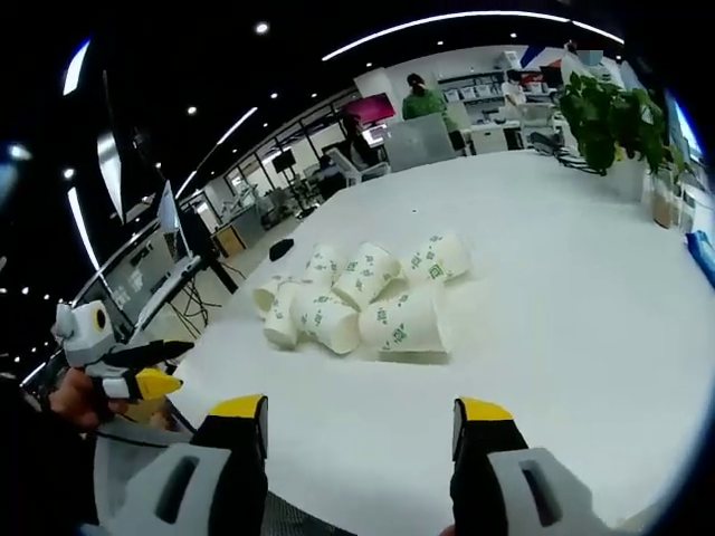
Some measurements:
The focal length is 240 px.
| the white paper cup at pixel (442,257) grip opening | 2 inches |
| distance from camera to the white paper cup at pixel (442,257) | 11 inches |
